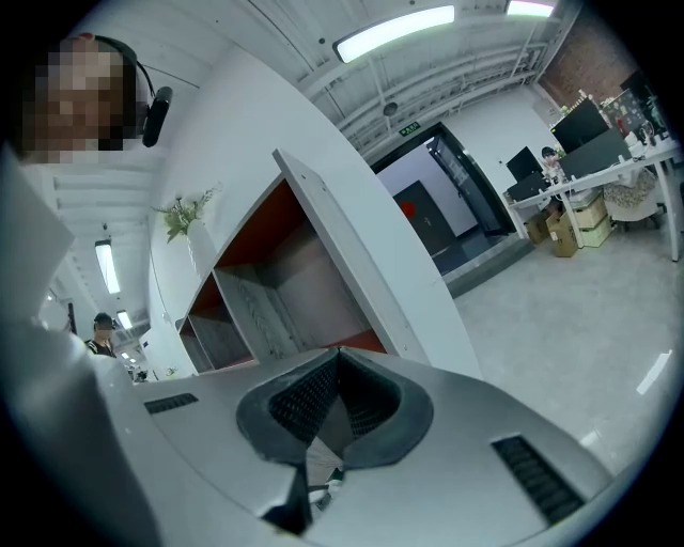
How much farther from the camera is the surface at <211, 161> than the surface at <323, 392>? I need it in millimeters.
375 mm more distance.

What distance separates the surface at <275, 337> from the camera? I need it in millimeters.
Roughly 325 mm.

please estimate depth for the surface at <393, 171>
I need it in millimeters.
I'd estimate 3232 mm.

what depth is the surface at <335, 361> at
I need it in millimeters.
The camera is 95 mm from the surface at <335, 361>.

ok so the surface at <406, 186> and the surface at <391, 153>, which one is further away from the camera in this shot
Farther: the surface at <406, 186>

